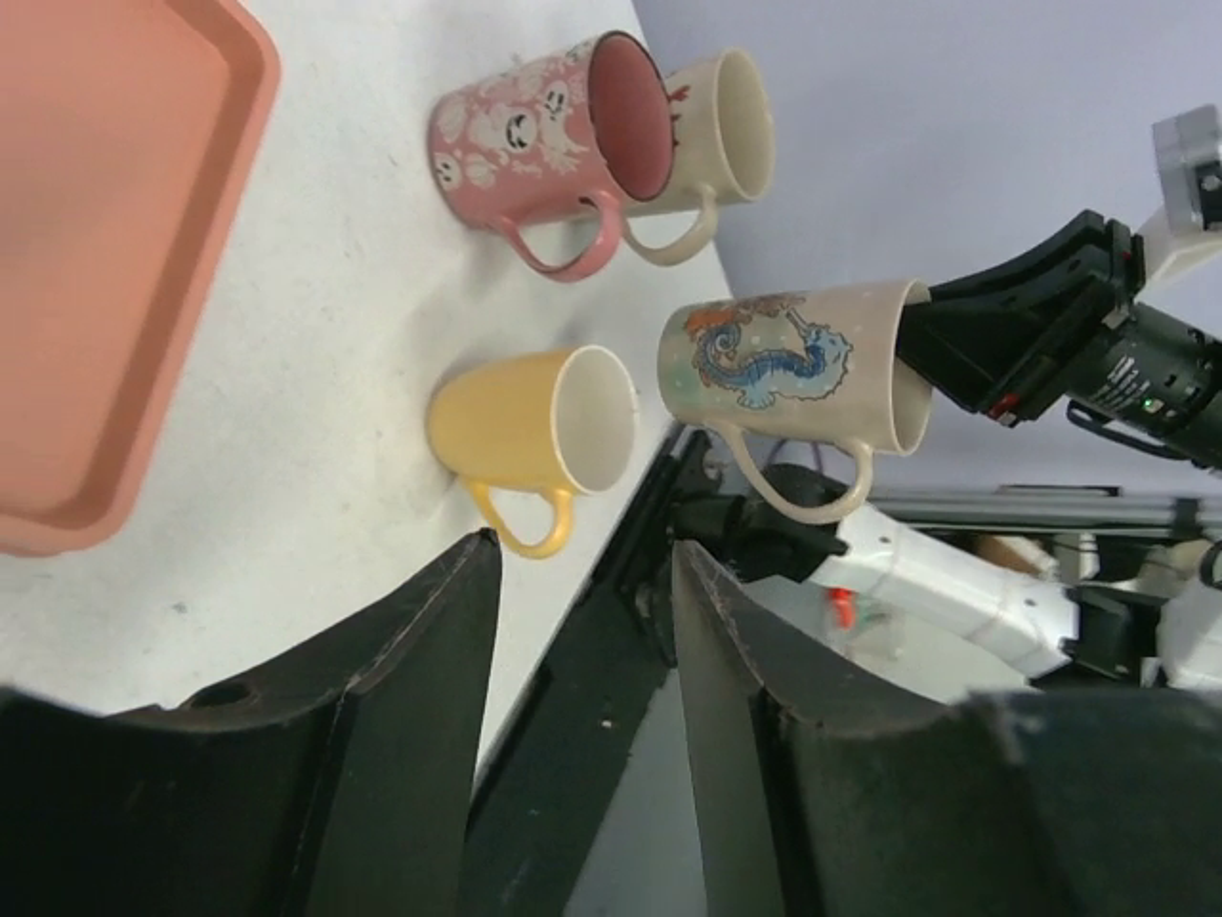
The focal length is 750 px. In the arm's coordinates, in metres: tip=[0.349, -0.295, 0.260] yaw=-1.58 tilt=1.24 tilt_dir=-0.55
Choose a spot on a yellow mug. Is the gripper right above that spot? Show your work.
Yellow mug: pixel (541, 425)
Where the gripper would land: (116, 530)
Error right in the picture ≈ 0.167 m
Error up in the picture ≈ 0.051 m
Picture right, in the arm's axes = (cos(yaw), sin(yaw)) = (cos(-1.58), sin(-1.58)) = (-0.009, -1.000)
Picture up, in the arm's axes = (-sin(yaw), cos(yaw)) = (1.000, -0.009)
Move = error right × picture right + error up × picture up = 0.167 × (-0.009, -1.000) + 0.051 × (1.000, -0.009) = (0.049, -0.167) m
Target = tip + move = (0.349, -0.295) + (0.049, -0.167) = (0.398, -0.462) m
Distance to move = √(0.049² + (-0.167)²) = 0.174 m
Lined up (within 0.02 m)? 0.174 ≥ 0.02, so no
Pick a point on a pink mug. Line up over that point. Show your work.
Pink mug: pixel (562, 134)
Where the gripper would land: (116, 530)
Error right in the picture ≈ 0.169 m
Error up in the picture ≈ 0.199 m
Picture right, in the arm's axes = (cos(yaw), sin(yaw)) = (cos(-1.58), sin(-1.58)) = (-0.009, -1.000)
Picture up, in the arm's axes = (-sin(yaw), cos(yaw)) = (1.000, -0.009)
Move = error right × picture right + error up × picture up = 0.169 × (-0.009, -1.000) + 0.199 × (1.000, -0.009) = (0.197, -0.171) m
Target = tip + move = (0.349, -0.295) + (0.197, -0.171) = (0.546, -0.466) m
Distance to move = √(0.197² + (-0.171)²) = 0.261 m
Lined up to begin with (within 0.02 m)? 0.261 ≥ 0.02, so no
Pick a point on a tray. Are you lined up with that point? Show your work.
Tray: pixel (134, 100)
Where the gripper would land: (116, 530)
Error right in the picture ≈ 0.006 m
Error up in the picture ≈ 0.167 m
Picture right, in the arm's axes = (cos(yaw), sin(yaw)) = (cos(-1.58), sin(-1.58)) = (-0.009, -1.000)
Picture up, in the arm's axes = (-sin(yaw), cos(yaw)) = (1.000, -0.009)
Move = error right × picture right + error up × picture up = 0.006 × (-0.009, -1.000) + 0.167 × (1.000, -0.009) = (0.167, -0.008) m
Target = tip + move = (0.349, -0.295) + (0.167, -0.008) = (0.516, -0.303) m
Distance to move = √(0.167² + (-0.008)²) = 0.167 m
Lined up (within 0.02 m)? 0.167 ≥ 0.02, so no
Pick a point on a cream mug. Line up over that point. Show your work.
Cream mug: pixel (783, 363)
Where the gripper would land: (116, 530)
Error right in the picture ≈ 0.250 m
Error up in the picture ≈ 0.085 m
Picture right, in the arm's axes = (cos(yaw), sin(yaw)) = (cos(-1.58), sin(-1.58)) = (-0.009, -1.000)
Picture up, in the arm's axes = (-sin(yaw), cos(yaw)) = (1.000, -0.009)
Move = error right × picture right + error up × picture up = 0.250 × (-0.009, -1.000) + 0.085 × (1.000, -0.009) = (0.083, -0.251) m
Target = tip + move = (0.349, -0.295) + (0.083, -0.251) = (0.432, -0.546) m
Distance to move = √(0.083² + (-0.251)²) = 0.264 m
Lined up to begin with (within 0.02 m)? 0.264 ≥ 0.02, so no
